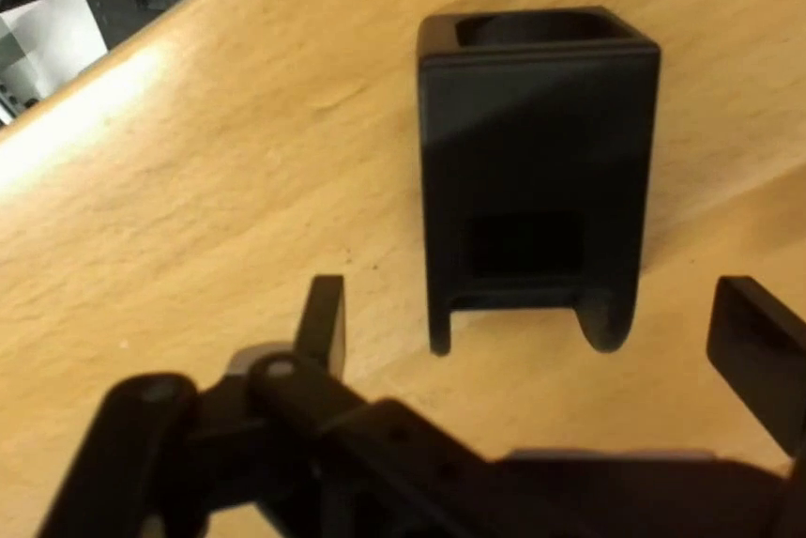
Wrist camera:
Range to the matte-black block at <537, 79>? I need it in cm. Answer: 12.8
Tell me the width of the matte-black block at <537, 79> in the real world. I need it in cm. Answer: 4.4
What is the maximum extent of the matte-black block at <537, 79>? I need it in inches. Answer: 2.6
